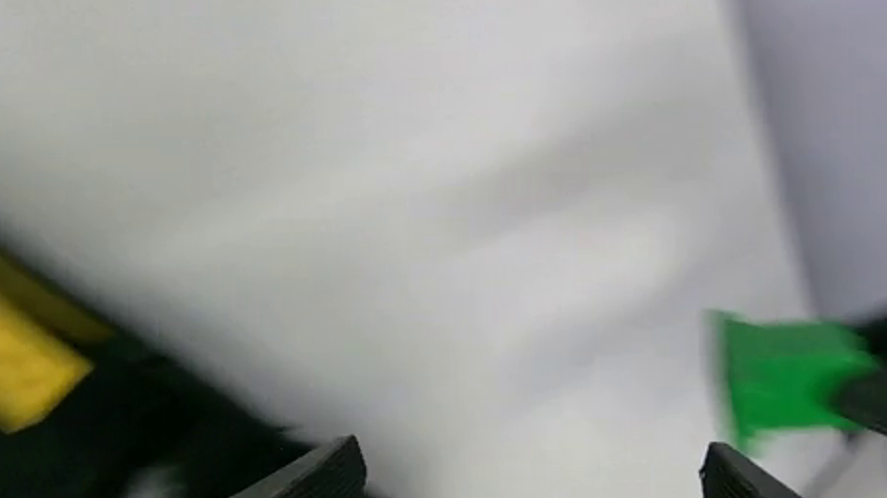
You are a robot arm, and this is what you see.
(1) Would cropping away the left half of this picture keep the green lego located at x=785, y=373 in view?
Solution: Yes
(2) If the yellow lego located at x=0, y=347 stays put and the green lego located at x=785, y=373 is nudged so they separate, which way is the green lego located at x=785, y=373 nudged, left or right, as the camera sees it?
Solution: Right
